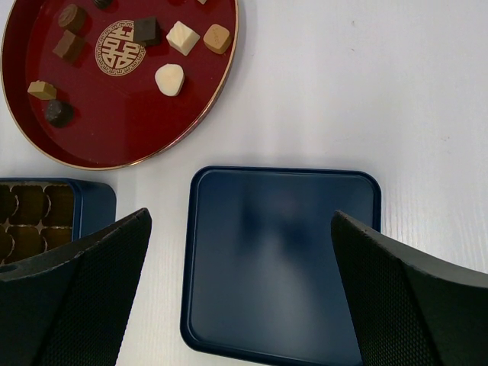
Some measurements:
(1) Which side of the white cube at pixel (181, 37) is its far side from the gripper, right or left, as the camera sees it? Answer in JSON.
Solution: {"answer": "left"}
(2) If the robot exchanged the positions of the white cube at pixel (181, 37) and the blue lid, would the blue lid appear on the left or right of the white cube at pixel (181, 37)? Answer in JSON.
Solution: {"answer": "left"}
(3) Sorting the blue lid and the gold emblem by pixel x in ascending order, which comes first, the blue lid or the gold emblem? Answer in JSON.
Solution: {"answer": "the gold emblem"}
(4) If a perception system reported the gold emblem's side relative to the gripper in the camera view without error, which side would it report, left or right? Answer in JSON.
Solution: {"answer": "left"}
